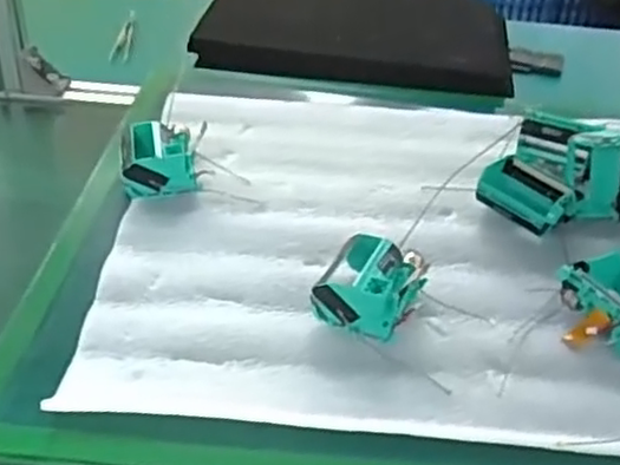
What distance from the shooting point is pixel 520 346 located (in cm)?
50.6

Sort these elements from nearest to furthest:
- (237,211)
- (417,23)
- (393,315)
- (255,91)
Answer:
(393,315)
(237,211)
(255,91)
(417,23)

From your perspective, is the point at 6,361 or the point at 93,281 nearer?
the point at 6,361

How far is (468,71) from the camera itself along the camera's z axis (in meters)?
0.826

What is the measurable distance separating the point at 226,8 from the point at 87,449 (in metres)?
0.643

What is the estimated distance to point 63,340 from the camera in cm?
49.0

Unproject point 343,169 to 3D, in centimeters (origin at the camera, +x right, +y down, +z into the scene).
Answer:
(2.9, -5.6, 68.9)

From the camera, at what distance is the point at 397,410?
0.455 meters

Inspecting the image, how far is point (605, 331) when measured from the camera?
0.501 metres

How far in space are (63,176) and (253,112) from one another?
21.9 cm

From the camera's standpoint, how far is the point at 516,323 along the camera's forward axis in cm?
52.3

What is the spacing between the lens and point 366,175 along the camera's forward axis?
68.2cm

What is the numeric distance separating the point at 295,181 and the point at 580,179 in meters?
0.246

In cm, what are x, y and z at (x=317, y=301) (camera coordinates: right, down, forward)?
(0.5, 4.5, 50.4)

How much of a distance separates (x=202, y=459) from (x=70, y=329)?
0.127m

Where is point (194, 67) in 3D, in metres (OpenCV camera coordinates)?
(-0.125, -0.178, 0.843)

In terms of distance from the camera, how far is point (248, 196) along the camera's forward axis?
2.076ft

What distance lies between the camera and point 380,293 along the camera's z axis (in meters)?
0.485

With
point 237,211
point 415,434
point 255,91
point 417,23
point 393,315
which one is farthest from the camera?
point 417,23

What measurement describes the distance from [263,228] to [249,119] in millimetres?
172

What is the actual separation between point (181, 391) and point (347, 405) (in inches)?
3.86

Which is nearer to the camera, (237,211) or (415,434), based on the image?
(415,434)

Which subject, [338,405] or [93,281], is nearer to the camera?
[338,405]
